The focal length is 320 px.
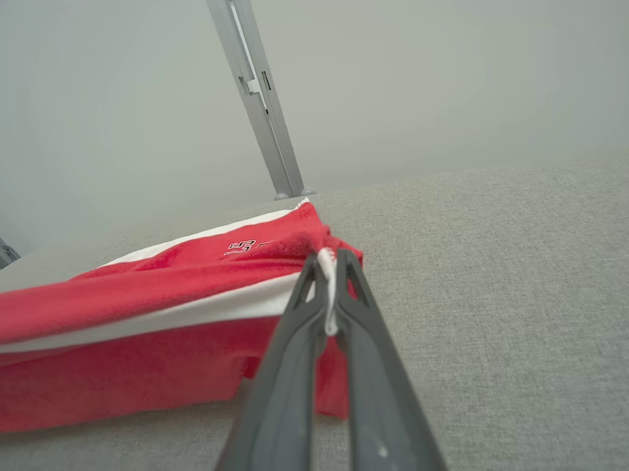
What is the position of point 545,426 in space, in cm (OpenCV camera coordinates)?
(11.3, 9.4, 15.1)

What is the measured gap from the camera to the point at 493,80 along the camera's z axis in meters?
0.57

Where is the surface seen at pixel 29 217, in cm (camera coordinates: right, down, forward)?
(-86.2, -5.4, 96.3)

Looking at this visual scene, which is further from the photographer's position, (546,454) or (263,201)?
(263,201)

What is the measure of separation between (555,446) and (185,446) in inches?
7.70

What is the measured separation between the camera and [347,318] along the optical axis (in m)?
0.07

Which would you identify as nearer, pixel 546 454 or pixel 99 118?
pixel 546 454

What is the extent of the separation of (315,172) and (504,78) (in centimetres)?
40.5

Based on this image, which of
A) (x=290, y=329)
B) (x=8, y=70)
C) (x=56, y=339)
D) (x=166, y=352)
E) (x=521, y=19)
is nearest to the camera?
(x=290, y=329)

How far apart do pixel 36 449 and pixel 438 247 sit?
13.00 inches

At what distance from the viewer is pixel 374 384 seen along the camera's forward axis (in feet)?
0.20

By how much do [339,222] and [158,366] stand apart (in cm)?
22.4

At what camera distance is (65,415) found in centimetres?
19.8

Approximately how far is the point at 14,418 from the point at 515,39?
30.54 inches

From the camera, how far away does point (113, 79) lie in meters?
0.68

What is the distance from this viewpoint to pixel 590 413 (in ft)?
0.49

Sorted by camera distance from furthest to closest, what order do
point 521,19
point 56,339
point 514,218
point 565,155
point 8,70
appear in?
point 8,70 → point 521,19 → point 565,155 → point 514,218 → point 56,339

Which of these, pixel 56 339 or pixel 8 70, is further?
pixel 8 70

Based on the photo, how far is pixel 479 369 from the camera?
18.1 centimetres

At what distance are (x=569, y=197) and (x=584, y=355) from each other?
179 millimetres

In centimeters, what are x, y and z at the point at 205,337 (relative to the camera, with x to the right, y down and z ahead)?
(-5.2, 4.9, 15.6)

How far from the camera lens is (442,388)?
0.582ft

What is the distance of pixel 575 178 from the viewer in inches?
12.44
